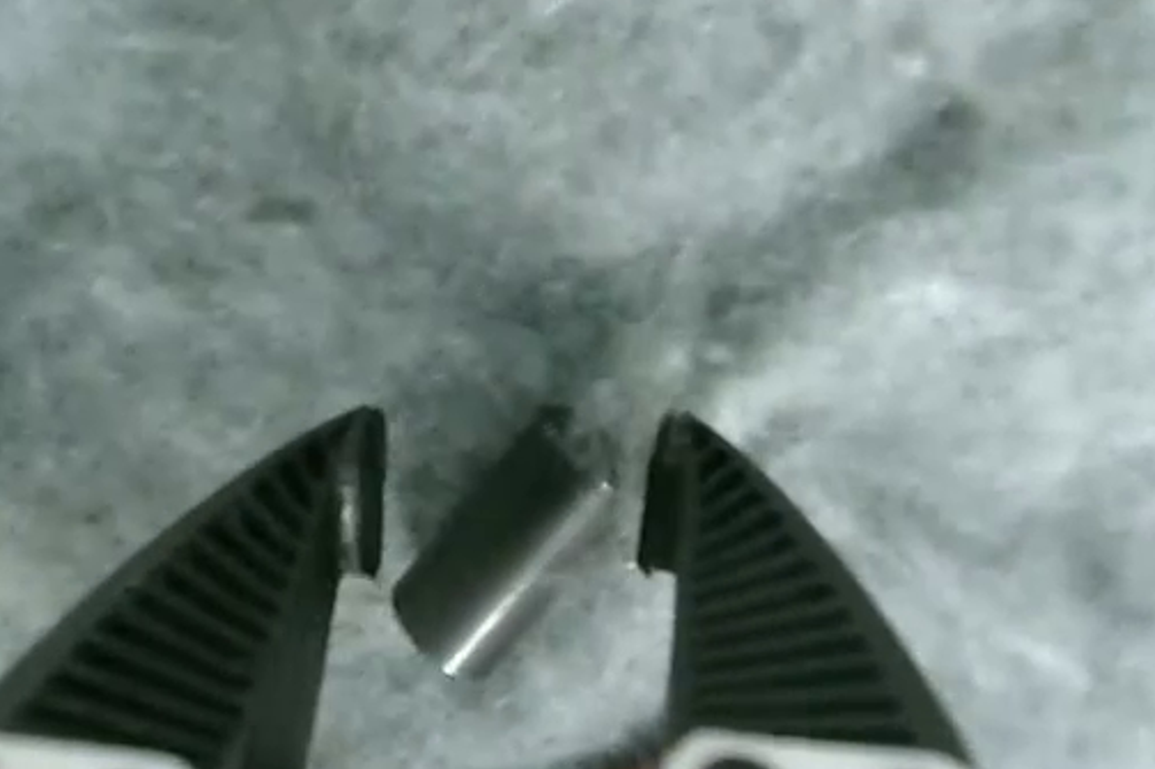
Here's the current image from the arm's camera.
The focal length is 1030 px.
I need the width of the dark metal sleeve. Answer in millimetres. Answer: ~14 mm
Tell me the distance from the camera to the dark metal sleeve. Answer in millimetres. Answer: ~131 mm
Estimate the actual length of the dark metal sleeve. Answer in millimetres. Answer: ~32 mm
